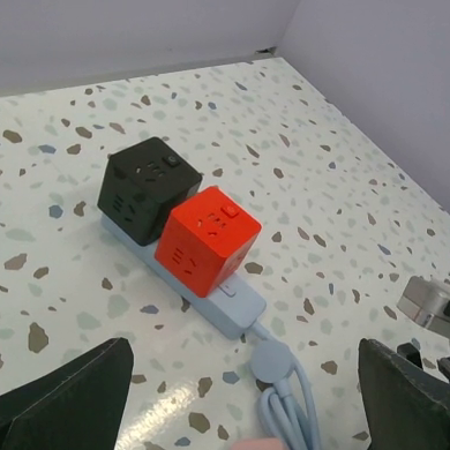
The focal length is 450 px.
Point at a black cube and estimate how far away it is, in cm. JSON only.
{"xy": [148, 189], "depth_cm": 35.5}
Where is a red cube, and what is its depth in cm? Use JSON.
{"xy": [208, 233], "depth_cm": 35.6}
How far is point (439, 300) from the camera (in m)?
0.239
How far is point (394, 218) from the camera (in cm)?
65.5
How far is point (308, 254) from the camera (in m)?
0.528
